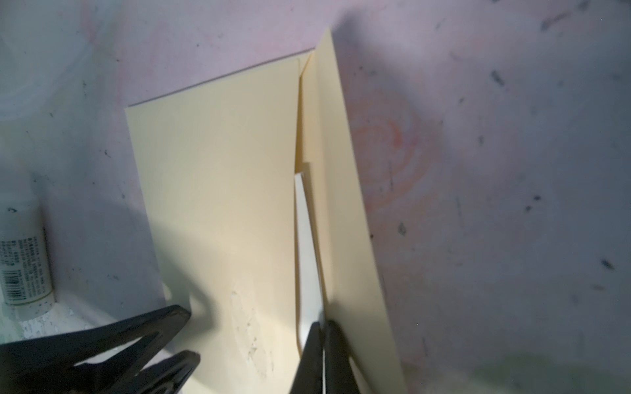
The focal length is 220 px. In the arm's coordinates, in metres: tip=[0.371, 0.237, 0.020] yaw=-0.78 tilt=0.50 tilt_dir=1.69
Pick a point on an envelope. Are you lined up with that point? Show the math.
Envelope: at (224, 138)
Going straight down, the gripper lands at: (322, 326)
Offset right in the picture ≈ -0.046 m
Offset up in the picture ≈ 0.077 m
Picture right, in the arm's axes = (cos(yaw), sin(yaw)) = (cos(-0.78), sin(-0.78)) = (0.711, -0.703)
Picture up, in the arm's axes = (-sin(yaw), cos(yaw)) = (0.703, 0.711)
Move = offset right * picture right + offset up * picture up = -0.046 * (0.711, -0.703) + 0.077 * (0.703, 0.711) = (0.021, 0.087) m
Goal = tip + move = (0.371, 0.237) + (0.021, 0.087) = (0.392, 0.324) m
Length of the move = sqrt(0.021^2 + 0.087^2) = 0.089 m
Lined up (within 0.02 m)? 0.089 >= 0.02, so no
